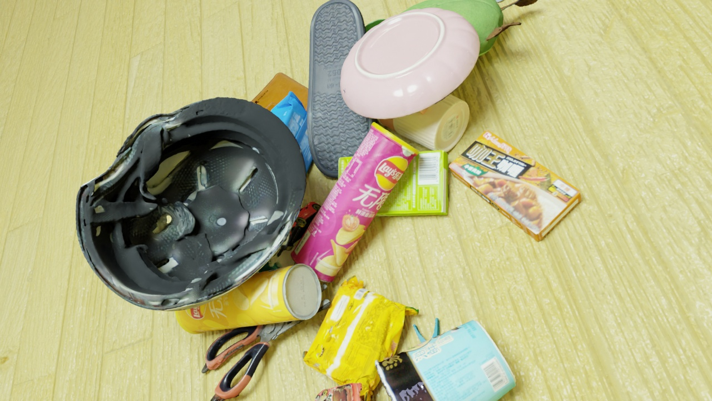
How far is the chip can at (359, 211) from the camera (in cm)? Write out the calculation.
Edge pixels: (396, 135), (310, 266)
Physical size across the view ≈ 20.6 cm
Apparent size = sqrt((396 - 310)^2 + (266 - 135)^2) = 157 px
Focal length ≈ 510 px
Depth = focal length * physical size / apparent size = 510 * 20.6 / 157 = 66.9 cm
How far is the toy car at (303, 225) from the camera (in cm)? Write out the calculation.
Edge pixels: (314, 202), (286, 247)
Physical size across the view ≈ 7.5 cm
Apparent size = sqrt((314 - 286)^2 + (247 - 202)^2) = 53 px
Depth = focal length * physical size / apparent size = 510 * 7.5 / 53 = 72.2 cm
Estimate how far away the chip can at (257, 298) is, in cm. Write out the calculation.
Edge pixels: (175, 312), (322, 293)
Physical size across the view ≈ 19.8 cm
Apparent size = sqrt((322 - 175)^2 + (312 - 293)^2) = 148 px
Depth = focal length * physical size / apparent size = 510 * 19.8 / 148 = 68.2 cm
